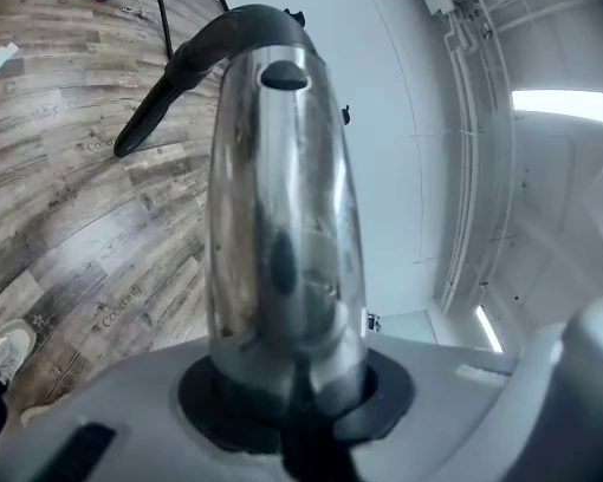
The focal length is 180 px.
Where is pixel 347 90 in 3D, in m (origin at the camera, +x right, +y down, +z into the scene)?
(0.684, -2.112, 2.056)

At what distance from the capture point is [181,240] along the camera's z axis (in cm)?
79.4

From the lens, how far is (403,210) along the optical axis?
2940 mm

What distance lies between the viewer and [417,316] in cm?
385.7

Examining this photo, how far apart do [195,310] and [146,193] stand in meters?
0.625

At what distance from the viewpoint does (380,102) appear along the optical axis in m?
2.091

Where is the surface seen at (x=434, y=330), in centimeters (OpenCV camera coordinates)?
(307.2, 203.1, 340.9)

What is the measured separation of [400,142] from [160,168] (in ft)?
9.809

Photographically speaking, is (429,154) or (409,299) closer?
(429,154)

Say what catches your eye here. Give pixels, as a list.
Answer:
- chrome tube (281, 208)

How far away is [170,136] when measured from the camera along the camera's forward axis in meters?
0.763

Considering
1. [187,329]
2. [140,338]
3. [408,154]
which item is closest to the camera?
[140,338]

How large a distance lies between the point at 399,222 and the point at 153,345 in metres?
3.558

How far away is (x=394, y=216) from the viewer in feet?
9.928

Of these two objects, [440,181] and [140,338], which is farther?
[440,181]

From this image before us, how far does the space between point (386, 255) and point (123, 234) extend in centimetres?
384.1

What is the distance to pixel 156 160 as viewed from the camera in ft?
2.226

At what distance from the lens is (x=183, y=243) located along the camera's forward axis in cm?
80.6
